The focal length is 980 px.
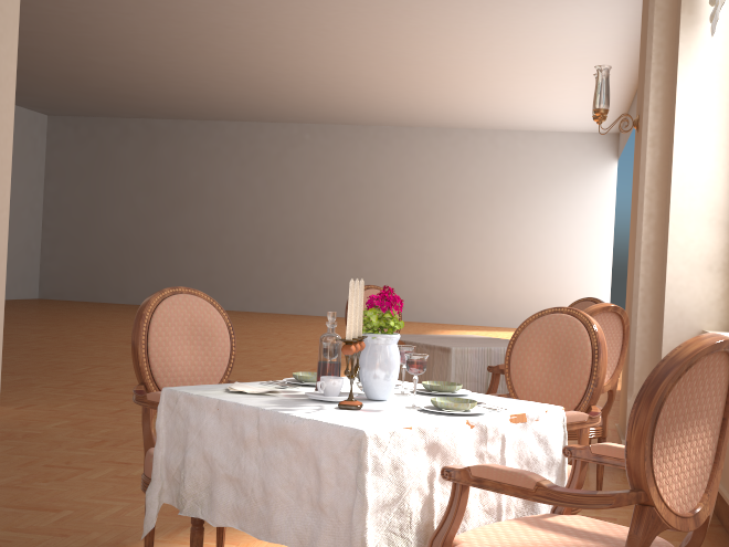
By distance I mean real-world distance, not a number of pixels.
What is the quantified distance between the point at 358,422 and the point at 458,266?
17.8 metres

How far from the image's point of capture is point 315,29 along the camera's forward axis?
12.4 meters

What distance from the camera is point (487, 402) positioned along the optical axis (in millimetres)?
2649

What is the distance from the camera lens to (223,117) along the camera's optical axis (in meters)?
20.5

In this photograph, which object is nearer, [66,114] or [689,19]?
[689,19]

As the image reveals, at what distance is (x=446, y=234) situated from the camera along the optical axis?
19975mm

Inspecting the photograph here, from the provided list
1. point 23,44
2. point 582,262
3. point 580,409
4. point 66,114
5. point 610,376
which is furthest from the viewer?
point 66,114

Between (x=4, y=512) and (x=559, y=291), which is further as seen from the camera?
(x=559, y=291)

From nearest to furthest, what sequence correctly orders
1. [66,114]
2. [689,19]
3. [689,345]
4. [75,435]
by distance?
[689,345]
[689,19]
[75,435]
[66,114]

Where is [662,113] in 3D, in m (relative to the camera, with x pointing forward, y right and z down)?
(5.29, 1.63, -0.88)

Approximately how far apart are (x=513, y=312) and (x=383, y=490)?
17.8 metres

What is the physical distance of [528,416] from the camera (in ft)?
8.27

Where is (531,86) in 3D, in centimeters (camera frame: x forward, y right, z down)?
(1515, 261, -291)

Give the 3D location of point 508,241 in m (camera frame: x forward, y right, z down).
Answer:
(19.73, 2.92, -0.65)

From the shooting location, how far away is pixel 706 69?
16.6ft

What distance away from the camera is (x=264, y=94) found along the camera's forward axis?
17.3 m

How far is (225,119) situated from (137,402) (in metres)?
18.2

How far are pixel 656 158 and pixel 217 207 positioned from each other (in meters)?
16.4

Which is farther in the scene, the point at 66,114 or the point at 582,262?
the point at 66,114

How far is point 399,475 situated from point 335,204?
60.3 ft

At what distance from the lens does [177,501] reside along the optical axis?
258 centimetres

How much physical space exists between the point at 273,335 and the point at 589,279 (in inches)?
308

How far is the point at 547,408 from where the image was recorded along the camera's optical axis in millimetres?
2594
